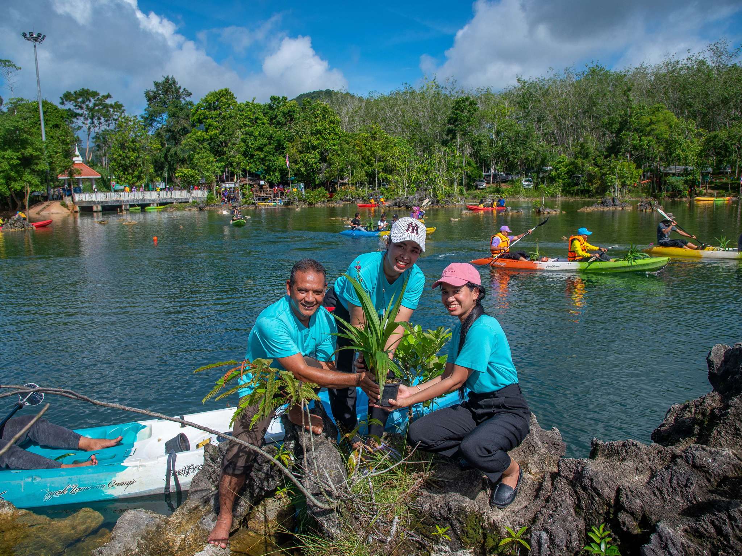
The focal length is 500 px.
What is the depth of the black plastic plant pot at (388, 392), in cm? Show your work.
Endpoints: (393, 378), (386, 407)
Physical size ~ 20.6 cm
Size in pixels = sqrt((393 - 386)**2 + (407 - 378)**2) = 30 px
Depth = focal length * physical size / size in pixels = 500 * 20.6 / 30 = 343.3 cm
